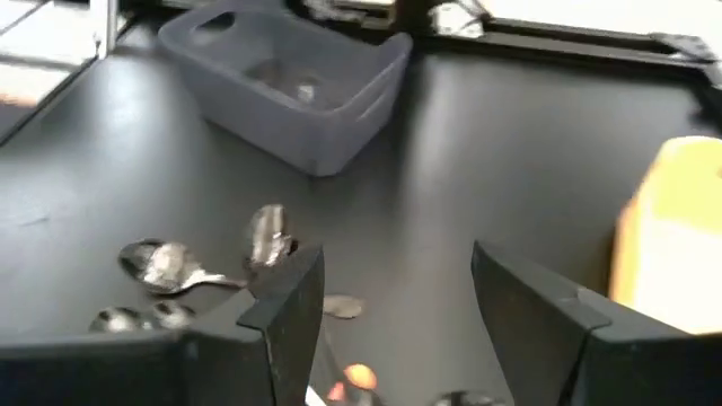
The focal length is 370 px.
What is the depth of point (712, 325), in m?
0.276
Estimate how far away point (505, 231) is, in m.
0.325
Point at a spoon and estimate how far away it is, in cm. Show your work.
Pixel: (164, 266)
Endpoints: (120, 262), (225, 276)
Span in pixels = √((225 - 120)² + (276 - 262)²) = 106 px
True span ≈ 8.0 cm
Depth = focal length · true span / span in pixels = 370 · 8.0 / 106 = 27.9 cm
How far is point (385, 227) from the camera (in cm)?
32.1
